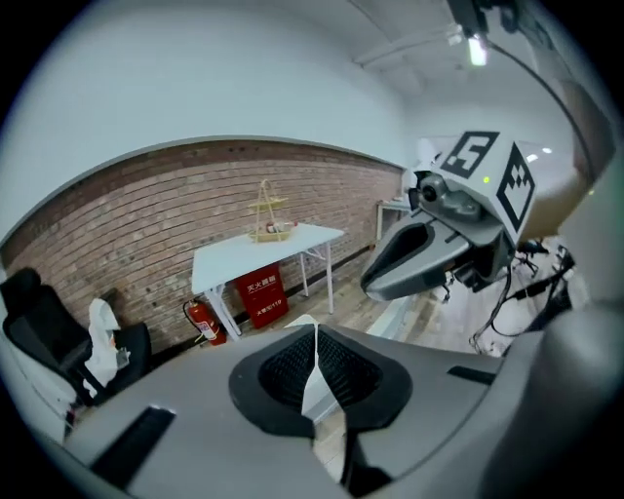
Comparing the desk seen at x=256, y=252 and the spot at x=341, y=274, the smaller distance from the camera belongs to the desk seen at x=256, y=252.
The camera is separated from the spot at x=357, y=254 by 2.17 meters.
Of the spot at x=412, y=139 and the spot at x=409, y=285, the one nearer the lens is the spot at x=409, y=285.
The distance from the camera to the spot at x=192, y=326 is 0.89 meters.
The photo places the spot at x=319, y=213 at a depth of 1.48 meters.
